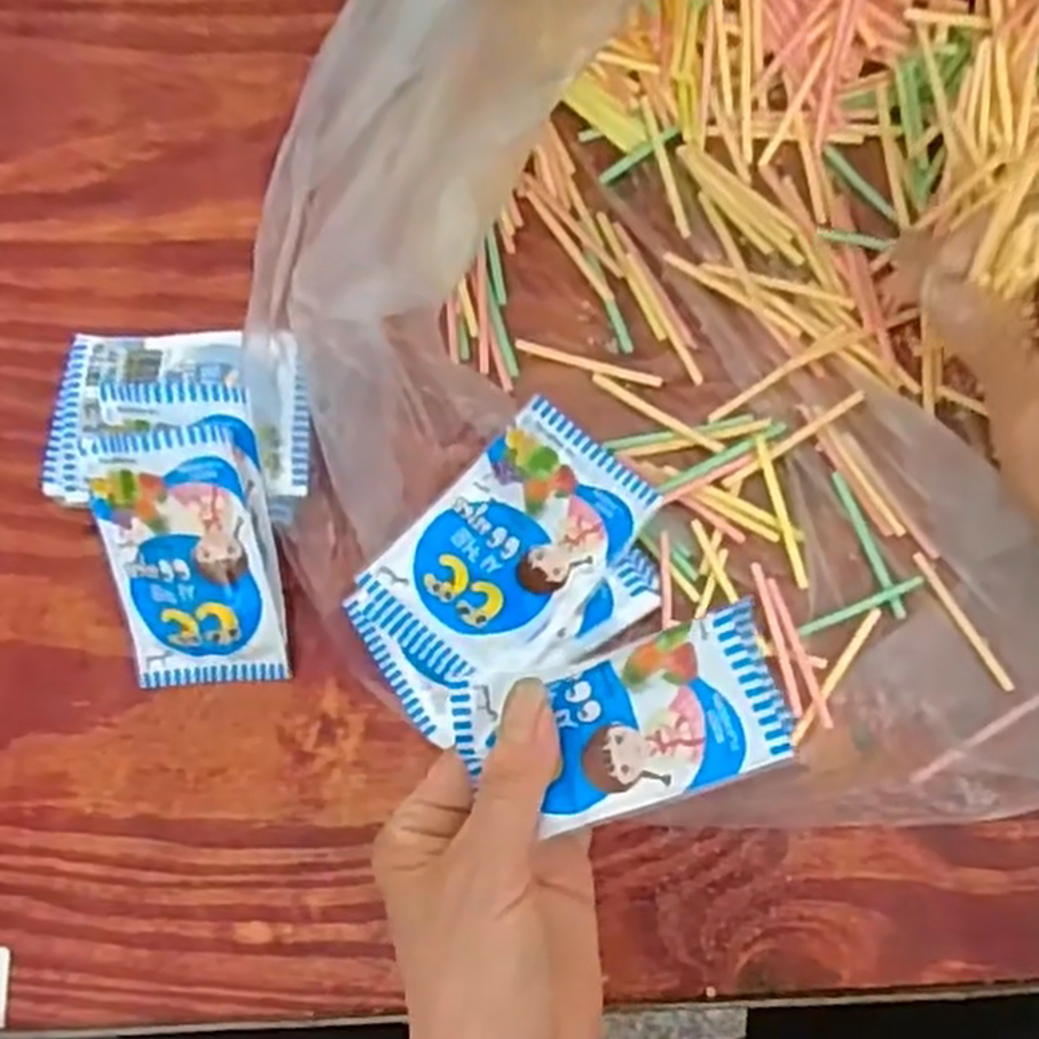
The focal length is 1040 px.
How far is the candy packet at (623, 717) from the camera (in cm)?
30.9
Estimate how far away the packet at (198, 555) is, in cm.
41.9
